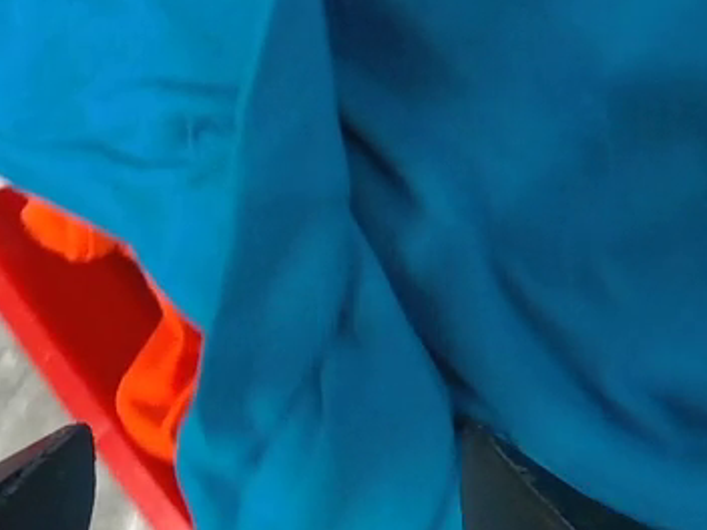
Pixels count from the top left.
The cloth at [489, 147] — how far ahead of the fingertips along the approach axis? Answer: about 0.061 m
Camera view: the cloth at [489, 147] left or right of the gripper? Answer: right
